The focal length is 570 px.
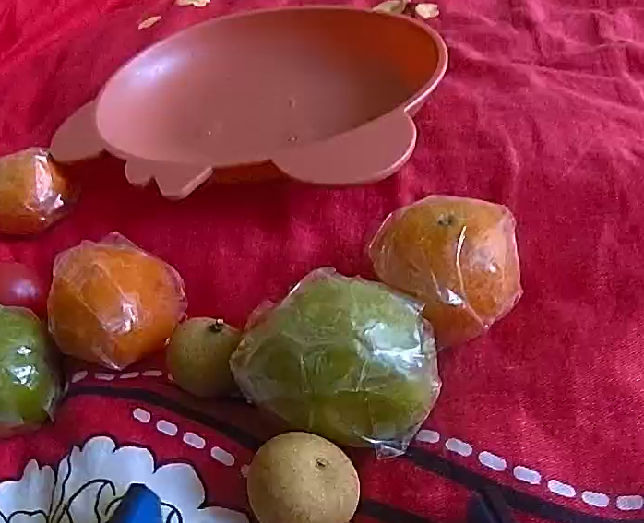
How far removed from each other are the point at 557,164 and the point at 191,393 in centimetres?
14.2

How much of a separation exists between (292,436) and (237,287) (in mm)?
66

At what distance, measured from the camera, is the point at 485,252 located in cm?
14.4

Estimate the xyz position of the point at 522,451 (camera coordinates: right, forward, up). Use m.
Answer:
(0.049, 0.124, -0.044)

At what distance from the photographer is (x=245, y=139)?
23.9cm

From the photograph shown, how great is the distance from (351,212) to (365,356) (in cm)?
8.2

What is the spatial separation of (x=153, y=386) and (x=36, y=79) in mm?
288

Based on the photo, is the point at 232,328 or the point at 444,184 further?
the point at 444,184

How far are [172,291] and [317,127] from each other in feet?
0.332

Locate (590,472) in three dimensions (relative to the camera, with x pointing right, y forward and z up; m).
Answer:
(0.065, 0.118, -0.048)

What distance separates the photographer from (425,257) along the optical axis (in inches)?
5.66

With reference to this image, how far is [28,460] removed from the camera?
14.9 centimetres

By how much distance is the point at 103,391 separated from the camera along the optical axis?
0.526ft

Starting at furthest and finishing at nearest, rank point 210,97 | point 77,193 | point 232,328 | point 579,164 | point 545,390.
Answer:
point 210,97 > point 77,193 > point 579,164 > point 232,328 > point 545,390

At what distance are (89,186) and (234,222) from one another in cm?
7.9

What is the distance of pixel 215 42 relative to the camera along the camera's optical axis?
0.916ft

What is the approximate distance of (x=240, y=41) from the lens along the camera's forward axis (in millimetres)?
278

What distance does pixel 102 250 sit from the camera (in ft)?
0.536

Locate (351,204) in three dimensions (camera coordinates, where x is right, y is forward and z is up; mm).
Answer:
(10, 196, 20)

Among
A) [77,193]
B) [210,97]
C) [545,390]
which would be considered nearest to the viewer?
[545,390]

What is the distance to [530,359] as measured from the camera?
0.142 metres

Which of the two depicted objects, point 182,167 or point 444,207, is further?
point 182,167

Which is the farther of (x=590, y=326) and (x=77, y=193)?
(x=77, y=193)
